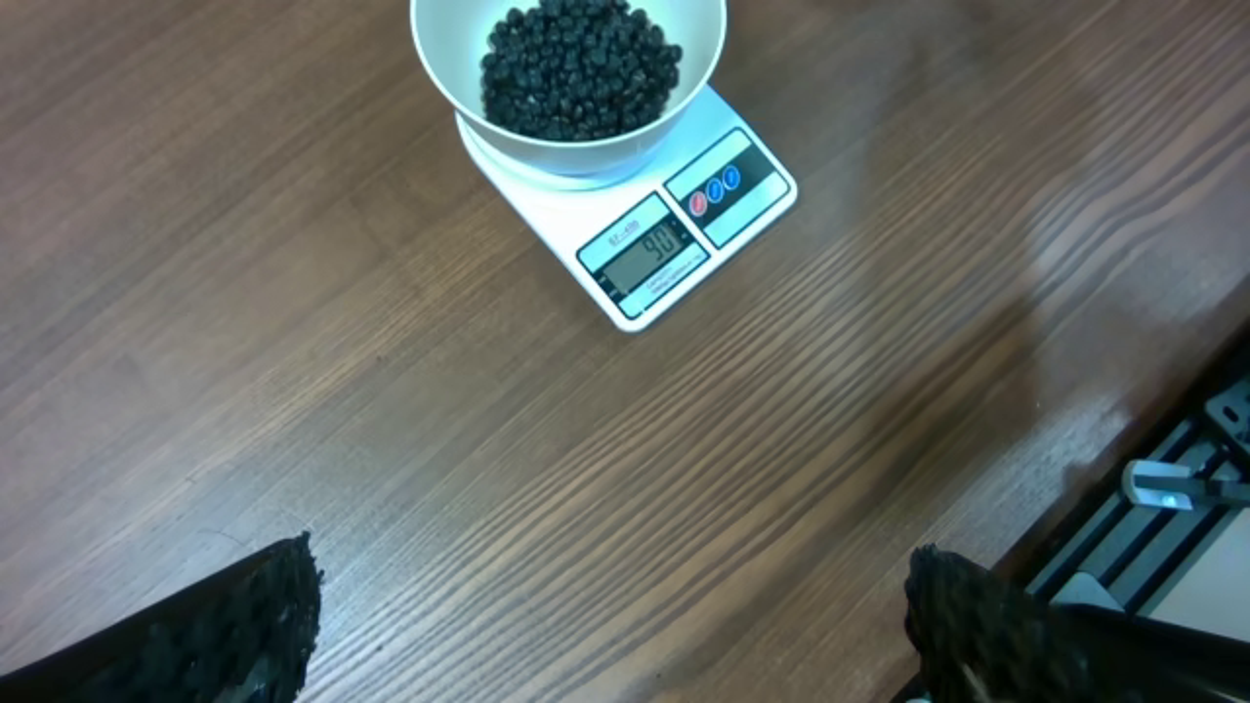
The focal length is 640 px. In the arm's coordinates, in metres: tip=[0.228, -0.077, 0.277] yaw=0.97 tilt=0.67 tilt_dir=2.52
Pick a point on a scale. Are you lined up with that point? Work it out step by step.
Scale: at (645, 225)
Spot straight below the gripper: (618, 514)
Error right in the image ≈ 0.016 m
Error up in the image ≈ 0.175 m
Image right, in the arm's axes = (cos(yaw), sin(yaw)) = (cos(0.97), sin(0.97)) = (0.565, 0.825)
Image up, in the arm's axes = (-sin(yaw), cos(yaw)) = (-0.825, 0.565)
Move = error right × image right + error up × image up = 0.016 × (0.565, 0.825) + 0.175 × (-0.825, 0.565) = (-0.135, 0.112) m
New position = tip + move = (0.228, -0.077) + (-0.135, 0.112) = (0.093, 0.035) m
Length of the move = √((-0.135)² + 0.112²) = 0.175 m
Lined up (within 0.02 m)? 0.175 ≥ 0.02, so no
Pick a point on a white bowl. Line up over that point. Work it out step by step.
White bowl: at (454, 65)
Spot straight below the gripper: (618, 514)
Error right in the image ≈ -0.097 m
Error up in the image ≈ 0.253 m
Image right, in the arm's axes = (cos(yaw), sin(yaw)) = (cos(0.97), sin(0.97)) = (0.565, 0.825)
Image up, in the arm's axes = (-sin(yaw), cos(yaw)) = (-0.825, 0.565)
Move = error right × image right + error up × image up = -0.097 × (0.565, 0.825) + 0.253 × (-0.825, 0.565) = (-0.264, 0.063) m
New position = tip + move = (0.228, -0.077) + (-0.264, 0.063) = (-0.036, -0.014) m
Length of the move = √((-0.264)² + 0.063²) = 0.271 m
Lined up before the move (within 0.02 m)? 0.271 ≥ 0.02, so no
